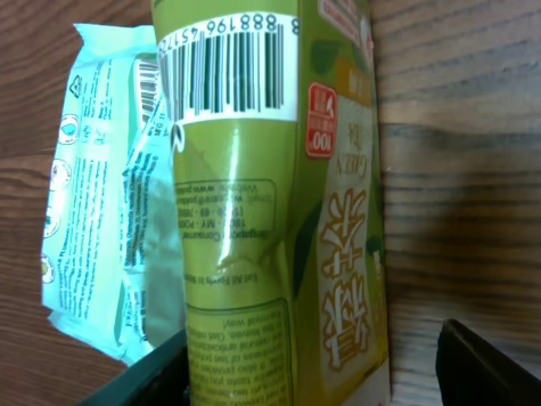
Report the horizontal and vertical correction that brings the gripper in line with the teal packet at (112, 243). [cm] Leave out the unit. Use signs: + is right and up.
(-8, 0)
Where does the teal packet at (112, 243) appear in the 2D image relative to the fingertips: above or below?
above
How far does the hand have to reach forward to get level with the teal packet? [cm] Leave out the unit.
5
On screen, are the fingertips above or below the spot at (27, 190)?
below
